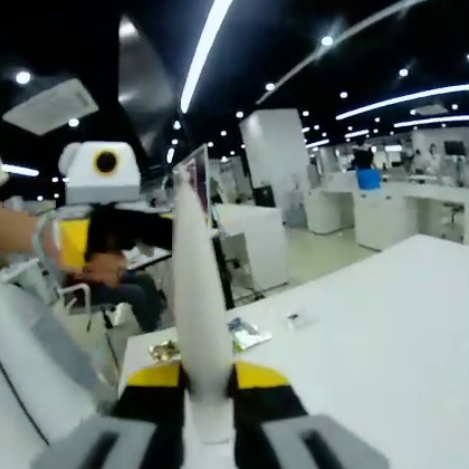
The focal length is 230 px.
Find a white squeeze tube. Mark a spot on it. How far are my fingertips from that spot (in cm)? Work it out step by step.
Where the fingertips would meet: at (228, 353), depth ≈ 12.8 cm
White squeeze tube: at (203, 334), depth ≈ 8.7 cm
Forward = object depth - fingertip depth = 8.7 - 12.8 = -4.1 cm
Right of the fingertips ≈ -1.3 cm
Down from the fingertips ≈ -2.6 cm
Total distance = √(forward² + right² + down²) = √((-4.1)² + (-1.3)² + (-2.6)²) = 5.0 cm
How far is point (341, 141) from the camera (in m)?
4.83
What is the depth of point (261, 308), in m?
0.55
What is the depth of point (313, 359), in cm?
34.7
